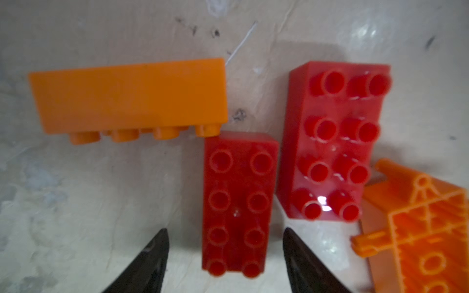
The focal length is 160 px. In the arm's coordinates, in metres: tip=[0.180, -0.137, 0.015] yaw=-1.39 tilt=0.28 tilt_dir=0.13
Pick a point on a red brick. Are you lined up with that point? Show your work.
Red brick: at (237, 203)
Spot straight below the gripper: (226, 234)
Gap right in the picture: about 0.004 m
Gap up in the picture: about 0.030 m
Picture right, in the arm's axes = (cos(yaw), sin(yaw)) = (cos(-1.39), sin(-1.39)) = (0.180, -0.984)
Picture up, in the arm's axes = (-sin(yaw), cos(yaw)) = (0.984, 0.180)
Move = gap right * picture right + gap up * picture up = 0.004 * (0.180, -0.984) + 0.030 * (0.984, 0.180) = (0.030, 0.001) m
Target = tip + move = (0.180, -0.137) + (0.030, 0.001) = (0.210, -0.136) m
Distance to move = sqrt(0.030^2 + 0.001^2) = 0.030 m
Lined up (within 0.02 m)? 0.030 >= 0.02, so no
